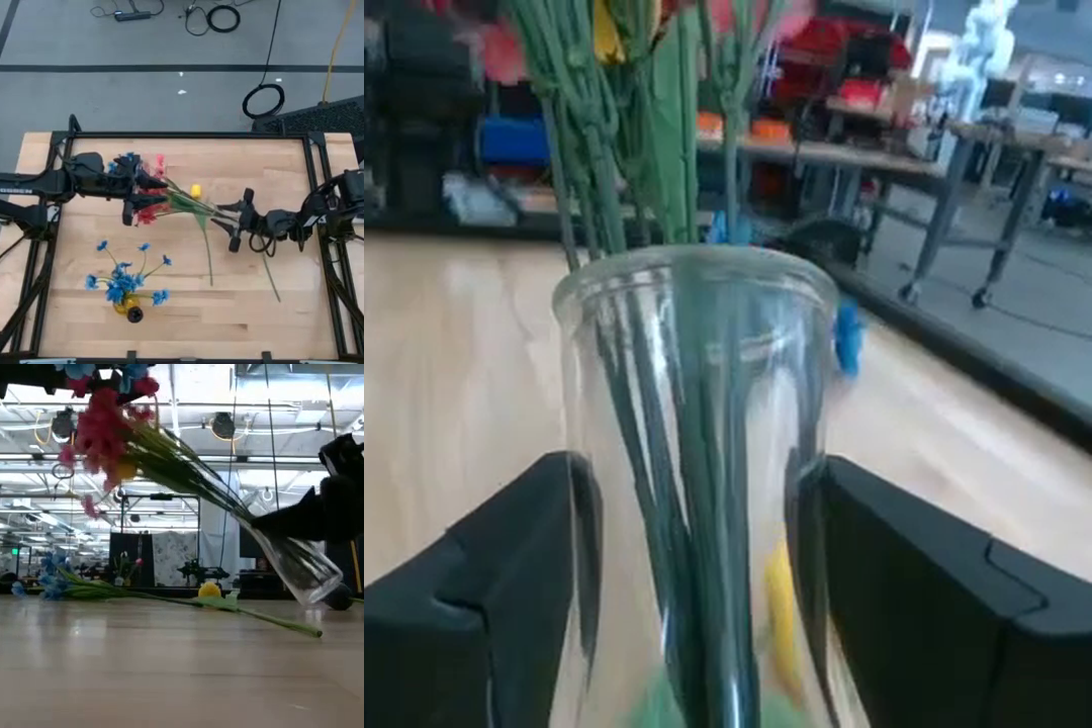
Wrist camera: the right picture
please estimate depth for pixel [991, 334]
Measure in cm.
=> Approx. 330.2 cm.
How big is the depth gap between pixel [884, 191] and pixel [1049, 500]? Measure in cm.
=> Approx. 348.8 cm.
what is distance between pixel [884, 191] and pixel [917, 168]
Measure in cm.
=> Approx. 64.1 cm.
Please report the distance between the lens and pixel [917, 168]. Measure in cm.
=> Approx. 320.9 cm.
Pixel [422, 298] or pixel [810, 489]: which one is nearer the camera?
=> Pixel [810, 489].
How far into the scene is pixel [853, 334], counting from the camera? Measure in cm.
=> Approx. 46.7 cm.
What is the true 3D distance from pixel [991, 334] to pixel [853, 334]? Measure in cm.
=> Approx. 305.9 cm.
